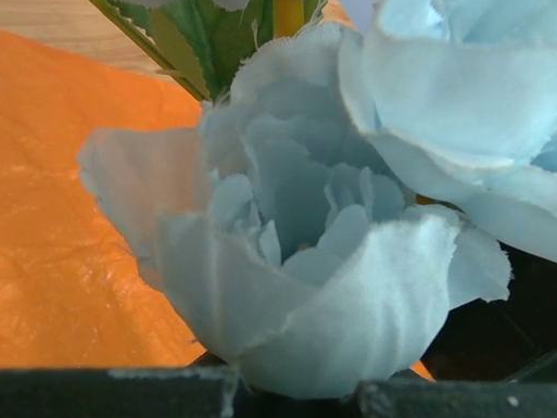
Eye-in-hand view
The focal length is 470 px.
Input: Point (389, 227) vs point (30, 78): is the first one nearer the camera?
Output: Yes.
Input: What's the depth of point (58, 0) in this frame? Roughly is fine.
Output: Estimated at 43 centimeters.
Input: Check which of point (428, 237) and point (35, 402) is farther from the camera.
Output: I'd go with point (428, 237).
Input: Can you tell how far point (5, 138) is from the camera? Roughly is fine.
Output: It's roughly 35 centimeters from the lens.
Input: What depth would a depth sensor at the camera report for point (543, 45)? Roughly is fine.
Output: 7 centimeters.
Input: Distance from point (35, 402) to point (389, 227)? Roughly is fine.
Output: Around 5 centimeters, point to point.
